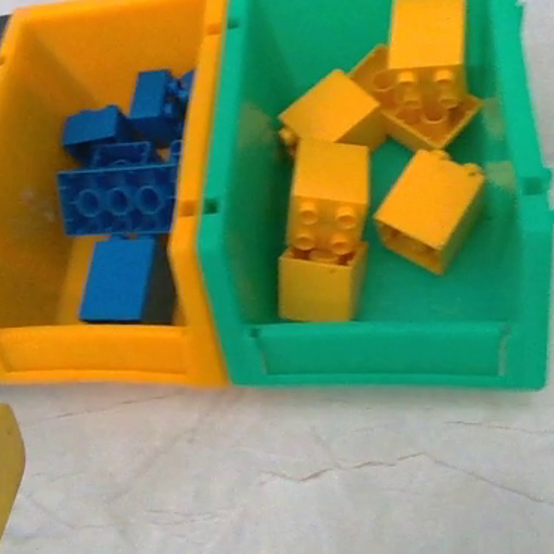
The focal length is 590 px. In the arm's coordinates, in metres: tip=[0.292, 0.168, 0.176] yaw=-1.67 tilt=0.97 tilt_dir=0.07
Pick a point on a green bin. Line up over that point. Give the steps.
Green bin: at (383, 350)
Going straight down, the gripper lands at: (410, 485)
Offset right in the image ≈ -0.002 m
Offset up in the image ≈ 0.044 m
Image right, in the arm's axes = (cos(yaw), sin(yaw)) = (cos(-1.67), sin(-1.67)) = (-0.099, -0.995)
Image up, in the arm's axes = (-sin(yaw), cos(yaw)) = (0.995, -0.099)
Move = offset right × image right + offset up × image up = -0.002 × (-0.099, -0.995) + 0.044 × (0.995, -0.099) = (0.044, -0.002) m
Target = tip + move = (0.292, 0.168) + (0.044, -0.002) = (0.336, 0.166) m
Distance to move = √(0.044² + (-0.002)²) = 0.044 m
Lined up already (within 0.02 m)? 0.044 ≥ 0.02, so no
